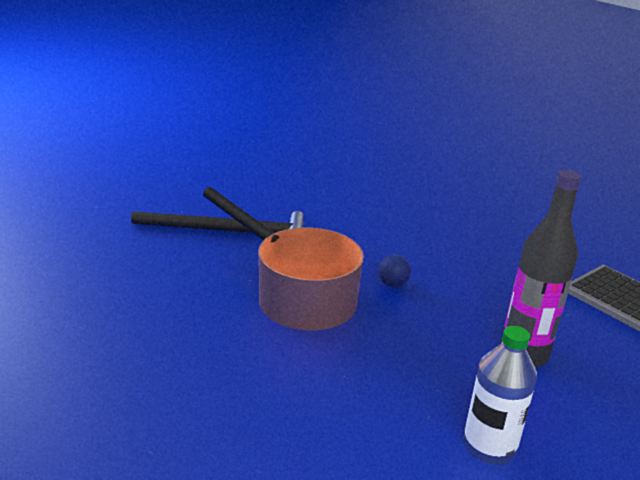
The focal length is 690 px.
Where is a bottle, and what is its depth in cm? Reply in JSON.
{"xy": [501, 399], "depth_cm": 82.6}
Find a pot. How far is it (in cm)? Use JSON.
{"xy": [302, 262], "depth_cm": 122.6}
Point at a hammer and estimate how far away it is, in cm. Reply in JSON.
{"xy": [210, 222], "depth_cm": 135.1}
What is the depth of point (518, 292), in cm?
101.6
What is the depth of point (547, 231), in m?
0.963
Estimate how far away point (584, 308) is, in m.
1.202
